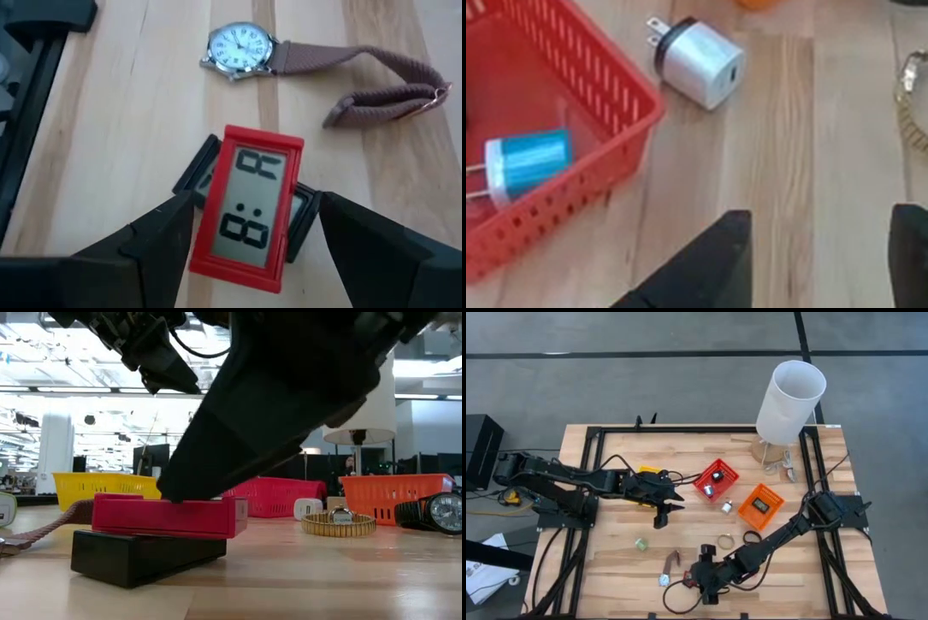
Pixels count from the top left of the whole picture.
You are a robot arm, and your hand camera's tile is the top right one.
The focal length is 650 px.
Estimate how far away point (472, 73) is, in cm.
32.3
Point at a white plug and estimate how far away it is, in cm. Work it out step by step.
Location: (700, 64)
Opposite edges: (671, 86), (710, 27)
Size in pixels = √((710 − 671)² + (86 − 27)²) = 71 px
Real size ≈ 3.5 cm
Depth = focal length × real size / size in pixels = 650 × 3.5 / 71 = 32.0 cm
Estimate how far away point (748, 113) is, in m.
0.324
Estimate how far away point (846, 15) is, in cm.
36.4
